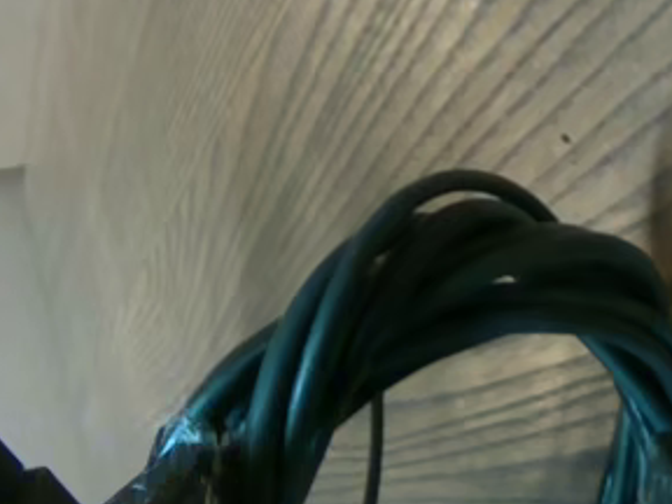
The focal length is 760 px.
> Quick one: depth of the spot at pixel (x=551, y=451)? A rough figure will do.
18 centimetres.
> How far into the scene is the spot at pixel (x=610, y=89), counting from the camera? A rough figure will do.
14 centimetres.
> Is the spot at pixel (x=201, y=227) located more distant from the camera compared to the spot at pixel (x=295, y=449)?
Yes.
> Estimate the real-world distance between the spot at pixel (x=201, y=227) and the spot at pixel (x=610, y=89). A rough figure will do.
27 centimetres.
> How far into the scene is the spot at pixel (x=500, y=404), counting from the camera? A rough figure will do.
19 centimetres.
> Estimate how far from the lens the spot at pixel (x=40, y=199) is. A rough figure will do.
82 centimetres.
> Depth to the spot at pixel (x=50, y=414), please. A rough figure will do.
91 centimetres.
